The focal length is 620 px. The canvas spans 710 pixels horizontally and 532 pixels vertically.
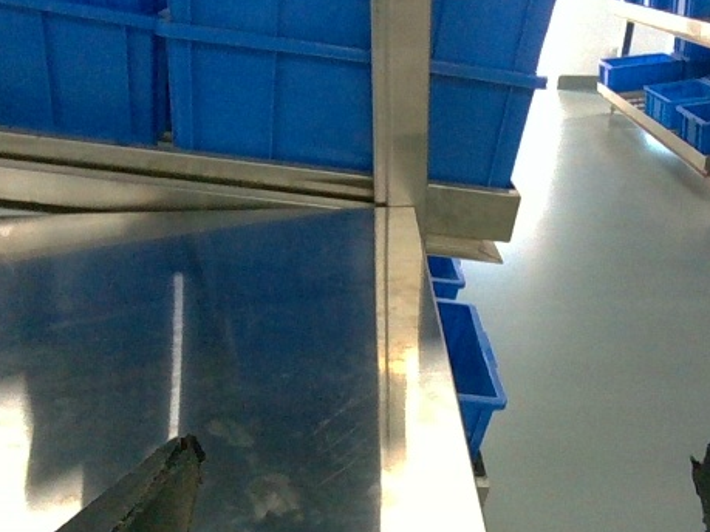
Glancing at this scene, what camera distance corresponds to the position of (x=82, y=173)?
0.782 metres

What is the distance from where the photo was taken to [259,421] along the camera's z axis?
42.2cm

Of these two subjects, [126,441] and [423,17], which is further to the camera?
[423,17]

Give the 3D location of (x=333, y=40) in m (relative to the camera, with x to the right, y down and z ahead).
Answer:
(-0.024, -0.270, 0.765)

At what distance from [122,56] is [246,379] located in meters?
0.558

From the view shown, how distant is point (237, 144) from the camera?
2.731ft

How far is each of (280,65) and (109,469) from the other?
548mm

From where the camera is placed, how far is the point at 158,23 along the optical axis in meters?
0.756

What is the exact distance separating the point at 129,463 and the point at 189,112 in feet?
1.761

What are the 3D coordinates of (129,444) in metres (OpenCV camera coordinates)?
(-0.148, 0.118, 0.405)

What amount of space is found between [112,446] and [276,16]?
54.8cm

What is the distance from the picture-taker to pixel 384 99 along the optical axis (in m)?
0.714

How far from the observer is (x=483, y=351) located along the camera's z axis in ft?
3.859

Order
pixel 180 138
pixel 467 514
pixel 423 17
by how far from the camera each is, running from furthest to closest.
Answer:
1. pixel 180 138
2. pixel 423 17
3. pixel 467 514

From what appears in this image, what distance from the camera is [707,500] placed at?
91 mm

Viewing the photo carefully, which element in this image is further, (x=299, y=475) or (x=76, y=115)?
(x=76, y=115)

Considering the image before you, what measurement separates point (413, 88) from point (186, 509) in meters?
0.661

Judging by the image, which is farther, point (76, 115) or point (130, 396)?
point (76, 115)

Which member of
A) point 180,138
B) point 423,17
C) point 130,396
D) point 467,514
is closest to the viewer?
point 467,514

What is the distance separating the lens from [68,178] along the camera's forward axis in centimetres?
77.4

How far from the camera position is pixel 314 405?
1.430ft

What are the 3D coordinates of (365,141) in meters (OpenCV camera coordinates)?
(0.016, -0.162, 0.823)

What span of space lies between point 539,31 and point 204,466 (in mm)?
633
